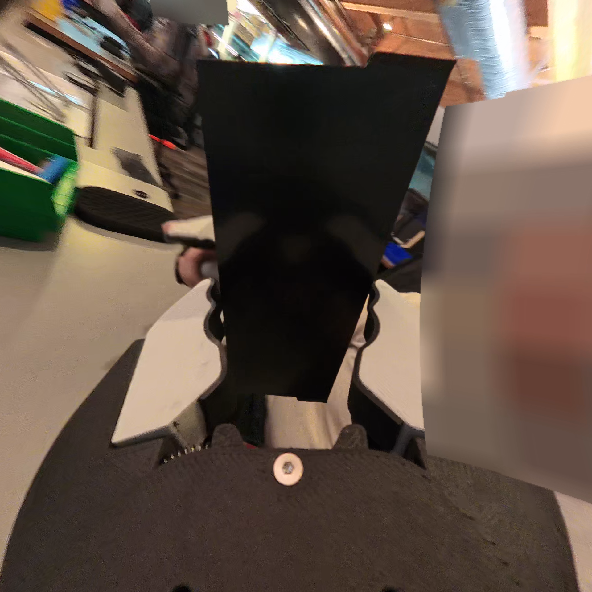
Of the two, the spot at pixel (369,308) and the spot at pixel (311,20), the one nearest the camera is the spot at pixel (369,308).
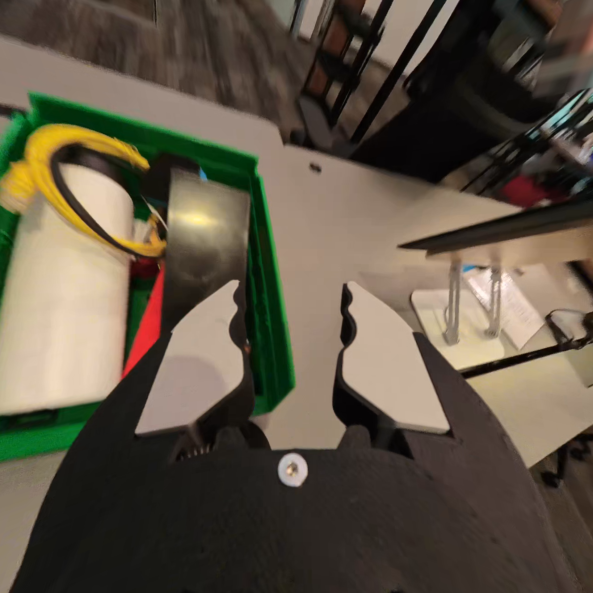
Of the two, the spot at pixel (419,380) and the spot at pixel (34,370), the one nearest the camera is the spot at pixel (419,380).
